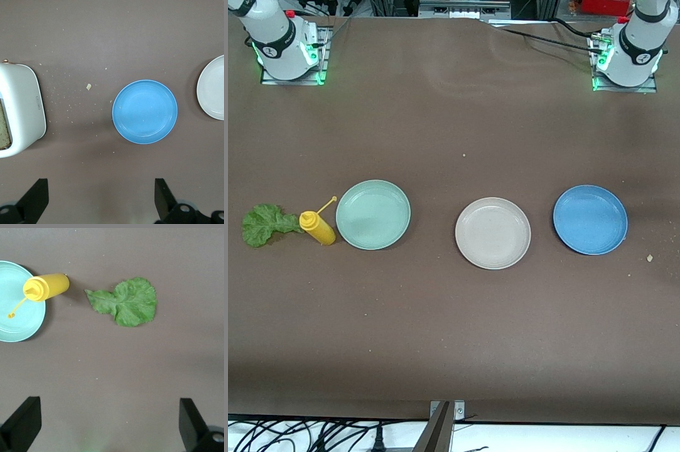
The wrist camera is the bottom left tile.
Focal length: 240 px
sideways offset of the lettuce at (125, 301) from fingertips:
0.9 cm right
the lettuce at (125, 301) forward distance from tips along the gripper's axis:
40.1 cm
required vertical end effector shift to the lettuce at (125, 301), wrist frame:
5.3 cm up
